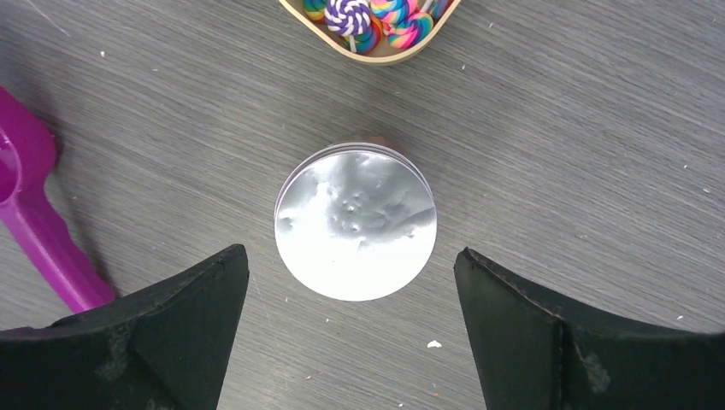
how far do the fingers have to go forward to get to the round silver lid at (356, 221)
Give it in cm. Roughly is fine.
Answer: about 3 centimetres
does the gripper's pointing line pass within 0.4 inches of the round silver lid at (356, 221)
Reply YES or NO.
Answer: NO
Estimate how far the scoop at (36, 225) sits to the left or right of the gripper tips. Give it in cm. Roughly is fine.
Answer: 21 centimetres left
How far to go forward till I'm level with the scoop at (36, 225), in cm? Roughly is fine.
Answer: about 7 centimetres
